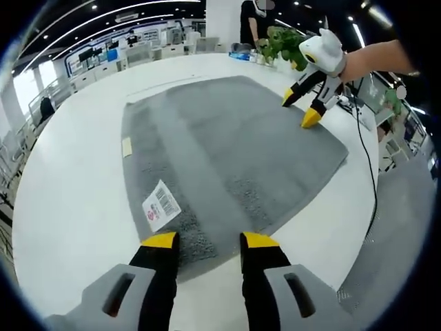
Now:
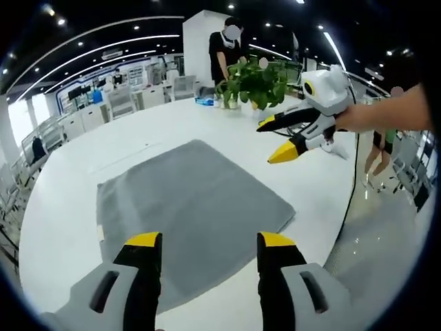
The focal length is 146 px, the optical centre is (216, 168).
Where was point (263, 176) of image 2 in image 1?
hidden
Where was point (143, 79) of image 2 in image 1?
[161, 40]
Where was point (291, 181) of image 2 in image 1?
[338, 127]
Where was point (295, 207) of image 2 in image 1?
[347, 147]
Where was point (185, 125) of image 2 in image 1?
[227, 68]
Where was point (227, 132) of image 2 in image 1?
[272, 79]
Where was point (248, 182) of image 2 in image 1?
hidden
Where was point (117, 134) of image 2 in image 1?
[149, 71]
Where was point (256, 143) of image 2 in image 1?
hidden
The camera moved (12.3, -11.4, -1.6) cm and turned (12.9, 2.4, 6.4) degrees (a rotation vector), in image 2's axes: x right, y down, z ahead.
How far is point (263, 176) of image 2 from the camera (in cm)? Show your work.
In image 1: hidden, so can't triangulate
Depth ≈ 35.2 cm
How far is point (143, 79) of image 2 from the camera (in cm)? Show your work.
In image 1: (161, 40)
Lens distortion: too large to triangulate
Depth ≈ 291.1 cm
